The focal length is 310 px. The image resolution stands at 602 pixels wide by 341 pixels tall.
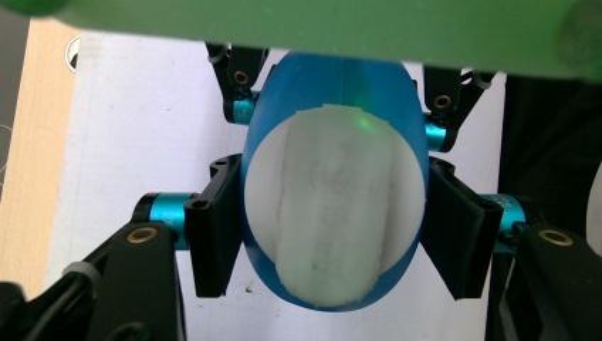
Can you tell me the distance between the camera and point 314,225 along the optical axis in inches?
2.74

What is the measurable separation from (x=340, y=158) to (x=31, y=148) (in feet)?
1.585

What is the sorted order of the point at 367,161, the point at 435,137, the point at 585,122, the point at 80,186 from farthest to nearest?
1. the point at 80,186
2. the point at 585,122
3. the point at 435,137
4. the point at 367,161

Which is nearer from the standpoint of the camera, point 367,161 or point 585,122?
point 367,161

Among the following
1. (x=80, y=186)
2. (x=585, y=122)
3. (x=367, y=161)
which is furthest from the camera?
(x=80, y=186)

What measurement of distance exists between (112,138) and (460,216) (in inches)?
15.55

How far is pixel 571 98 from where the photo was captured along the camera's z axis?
1.084ft

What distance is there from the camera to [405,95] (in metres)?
0.086

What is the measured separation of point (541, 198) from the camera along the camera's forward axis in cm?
33.4

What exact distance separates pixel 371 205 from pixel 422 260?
0.998 feet

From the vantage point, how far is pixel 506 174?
0.344m

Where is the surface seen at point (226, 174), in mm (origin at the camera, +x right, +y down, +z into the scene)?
(-22, 1, 93)

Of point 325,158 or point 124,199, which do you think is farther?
point 124,199

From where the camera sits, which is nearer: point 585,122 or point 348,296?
point 348,296

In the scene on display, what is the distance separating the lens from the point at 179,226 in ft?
0.260

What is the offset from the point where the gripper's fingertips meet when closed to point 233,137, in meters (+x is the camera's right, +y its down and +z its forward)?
(-0.088, -0.046, 0.243)

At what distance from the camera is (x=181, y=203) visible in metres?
0.082

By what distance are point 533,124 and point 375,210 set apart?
14.50 inches

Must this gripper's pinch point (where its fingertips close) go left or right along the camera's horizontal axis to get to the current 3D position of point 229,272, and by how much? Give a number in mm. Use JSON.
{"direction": "left", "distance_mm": 30}

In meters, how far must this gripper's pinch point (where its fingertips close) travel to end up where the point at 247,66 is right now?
0.057

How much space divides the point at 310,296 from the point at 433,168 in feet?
0.178

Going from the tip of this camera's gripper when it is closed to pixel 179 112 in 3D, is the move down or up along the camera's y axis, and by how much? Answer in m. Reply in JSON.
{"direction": "up", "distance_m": 0.075}

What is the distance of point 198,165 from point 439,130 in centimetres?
28.7

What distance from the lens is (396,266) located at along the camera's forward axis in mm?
86

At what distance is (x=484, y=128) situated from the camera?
1.111ft

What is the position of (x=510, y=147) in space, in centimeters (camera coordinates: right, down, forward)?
(23.6, -2.7, 34.5)

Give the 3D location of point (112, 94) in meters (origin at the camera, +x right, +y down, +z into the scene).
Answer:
(-0.227, -0.092, 0.369)
